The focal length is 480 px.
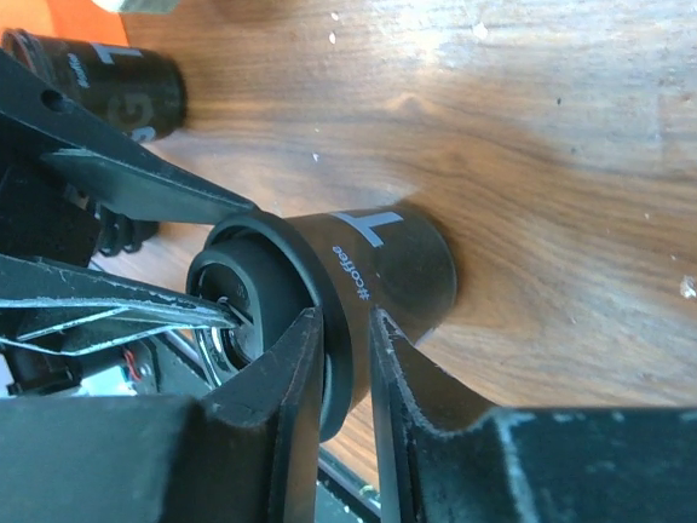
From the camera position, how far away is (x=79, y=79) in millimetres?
292

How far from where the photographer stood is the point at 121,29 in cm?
40.0

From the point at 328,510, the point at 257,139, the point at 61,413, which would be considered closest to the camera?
the point at 61,413

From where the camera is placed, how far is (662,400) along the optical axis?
173 millimetres

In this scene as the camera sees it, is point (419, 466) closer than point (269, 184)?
Yes

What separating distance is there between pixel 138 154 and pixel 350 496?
11.70 inches

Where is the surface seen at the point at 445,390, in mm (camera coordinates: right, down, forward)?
(17, 22, 82)

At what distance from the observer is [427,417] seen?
1.54 inches

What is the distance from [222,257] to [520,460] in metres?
0.142

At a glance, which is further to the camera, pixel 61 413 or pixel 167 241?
pixel 167 241

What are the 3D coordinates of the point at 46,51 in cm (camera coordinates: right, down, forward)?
(-18.2, -12.7, 28.4)

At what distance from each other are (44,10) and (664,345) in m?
0.456

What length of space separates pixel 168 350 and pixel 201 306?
1.301 feet

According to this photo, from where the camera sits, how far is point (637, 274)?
0.549 feet

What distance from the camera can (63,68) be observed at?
28.7cm

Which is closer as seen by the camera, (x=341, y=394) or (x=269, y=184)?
(x=341, y=394)

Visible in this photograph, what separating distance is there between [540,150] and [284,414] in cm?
15.1

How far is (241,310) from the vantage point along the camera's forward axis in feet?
0.549

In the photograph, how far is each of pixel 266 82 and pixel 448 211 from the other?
0.466ft

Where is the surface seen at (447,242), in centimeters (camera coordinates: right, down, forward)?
(4.6, -0.9, 22.2)

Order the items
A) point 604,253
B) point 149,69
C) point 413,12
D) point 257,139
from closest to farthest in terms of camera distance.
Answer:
point 604,253
point 413,12
point 257,139
point 149,69

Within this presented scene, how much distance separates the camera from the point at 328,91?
0.817 feet

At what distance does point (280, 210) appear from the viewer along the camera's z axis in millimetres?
309
